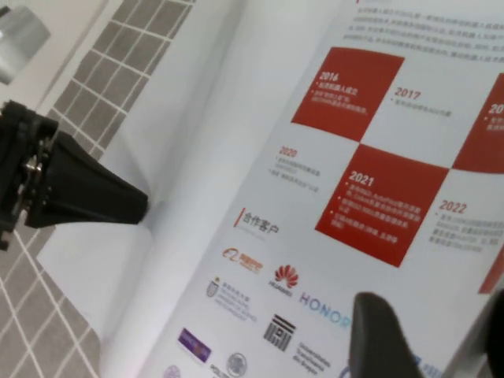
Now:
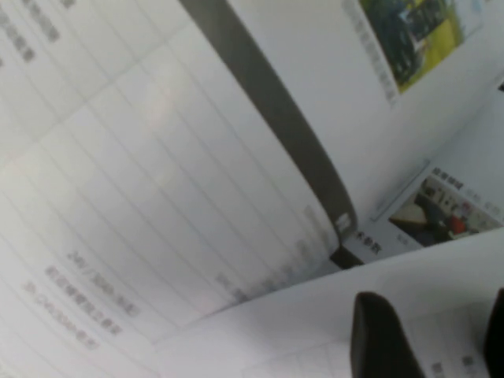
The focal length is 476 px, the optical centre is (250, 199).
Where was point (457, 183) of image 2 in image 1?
[298, 165]
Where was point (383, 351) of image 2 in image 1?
on the gripper
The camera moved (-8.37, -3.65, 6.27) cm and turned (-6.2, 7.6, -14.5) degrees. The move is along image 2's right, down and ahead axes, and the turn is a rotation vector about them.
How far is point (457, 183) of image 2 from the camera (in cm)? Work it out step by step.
Same point in image 1: (298, 165)
Lens distortion: small
With the camera's turn undone = (298, 165) rotated by (6.2, -7.6, 14.5) degrees = (249, 119)
Disparity in x = 249 − 457 = -208 px
Pixels from centre = 249 − 250 = -1 px
Depth = (focal length × move right − pixels from centre × move ahead) ÷ disparity = (476 × (-8.37) − (-1) × 6.27) ÷ (-208) = (-3984.12 − (-6.27)) ÷ (-208) = -3977.85 ÷ (-208) = 19.1 cm
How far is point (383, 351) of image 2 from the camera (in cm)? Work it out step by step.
Same point in image 1: it moves with the camera, so can't triangulate
Depth ≈ 8.7 cm
